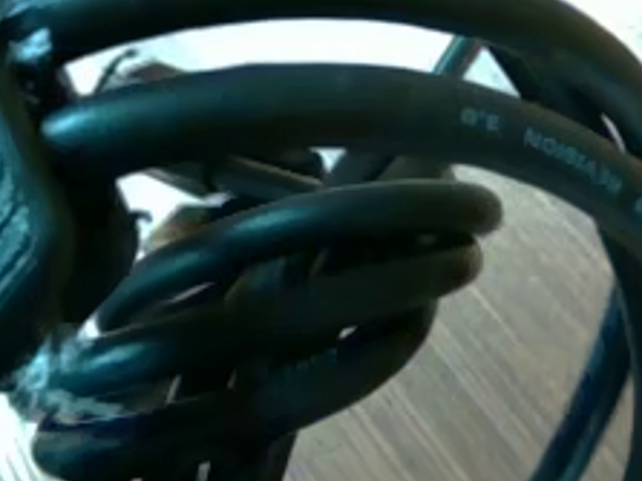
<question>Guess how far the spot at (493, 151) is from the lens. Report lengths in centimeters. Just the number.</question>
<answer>7.6</answer>
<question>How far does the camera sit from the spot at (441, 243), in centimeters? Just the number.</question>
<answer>9.0</answer>
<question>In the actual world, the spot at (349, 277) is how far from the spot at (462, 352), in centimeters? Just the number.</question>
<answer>18.6</answer>
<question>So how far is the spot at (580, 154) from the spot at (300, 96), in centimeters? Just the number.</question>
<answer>2.8</answer>
